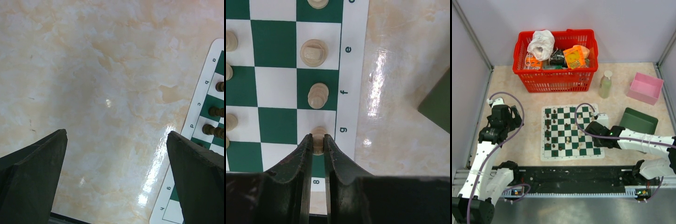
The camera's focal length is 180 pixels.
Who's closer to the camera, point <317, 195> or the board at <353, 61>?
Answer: Point <317, 195> and the board at <353, 61> differ in depth, and the closer of them is the board at <353, 61>.
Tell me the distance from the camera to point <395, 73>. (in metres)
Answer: The distance from the camera to point <395, 73> comes out to 0.163 m.
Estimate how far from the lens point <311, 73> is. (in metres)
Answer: In camera coordinates, point <311, 73> has a depth of 0.158 m.
